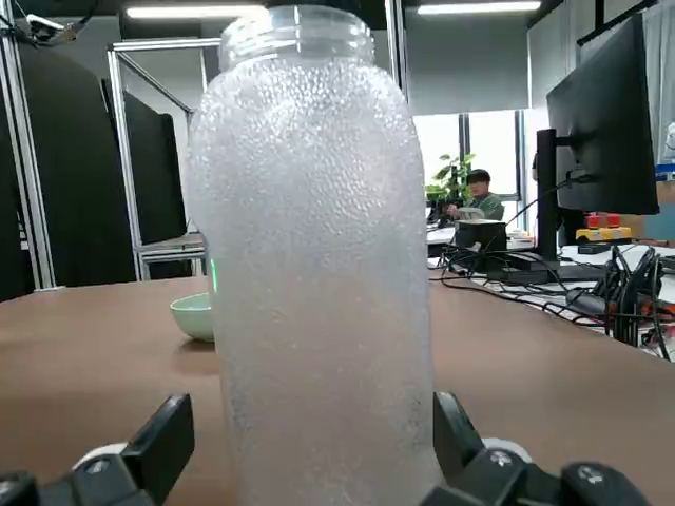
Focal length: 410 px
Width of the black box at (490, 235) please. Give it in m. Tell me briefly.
Around 0.078 meters, I'd say.
